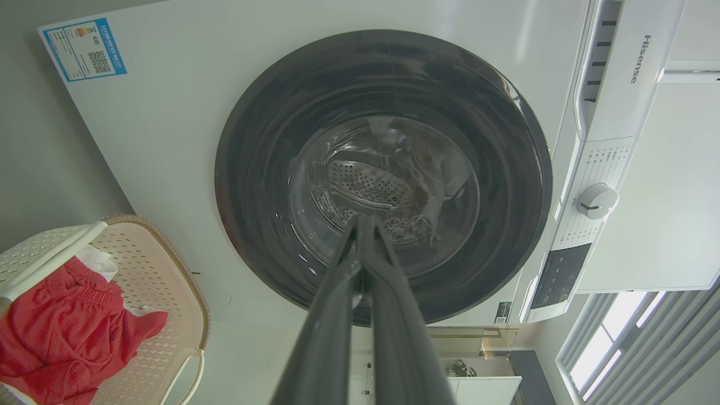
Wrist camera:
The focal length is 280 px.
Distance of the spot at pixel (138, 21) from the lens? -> 33 cm from the camera.
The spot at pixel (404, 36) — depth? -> I'd estimate 31 cm.
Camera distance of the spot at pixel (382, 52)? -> Roughly 31 cm from the viewpoint.
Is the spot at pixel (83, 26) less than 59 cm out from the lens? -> Yes
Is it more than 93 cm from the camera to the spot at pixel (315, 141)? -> No
